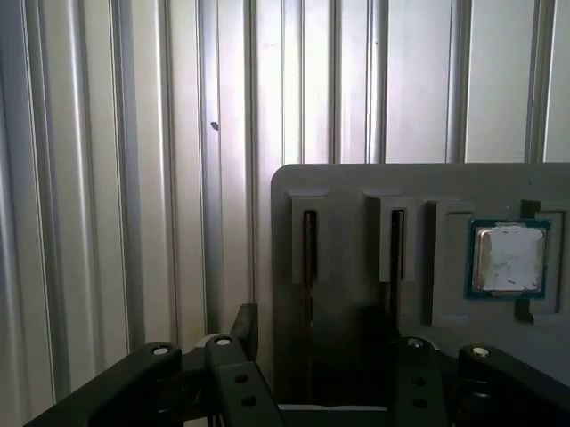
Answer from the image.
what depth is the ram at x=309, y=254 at 14.6 cm
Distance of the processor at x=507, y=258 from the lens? 15.5 cm
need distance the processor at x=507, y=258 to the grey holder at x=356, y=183 7.5 cm
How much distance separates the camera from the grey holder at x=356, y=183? 16.2 cm
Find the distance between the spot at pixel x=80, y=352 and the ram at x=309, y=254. 13.1 cm
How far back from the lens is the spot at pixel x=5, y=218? 17.0 cm
